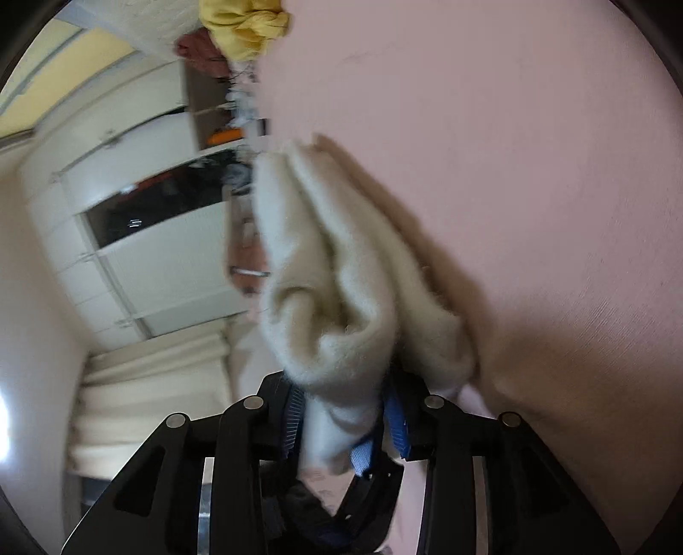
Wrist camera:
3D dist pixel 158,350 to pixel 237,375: 0.76 m
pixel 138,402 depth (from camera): 1.41 m
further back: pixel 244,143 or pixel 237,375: pixel 237,375
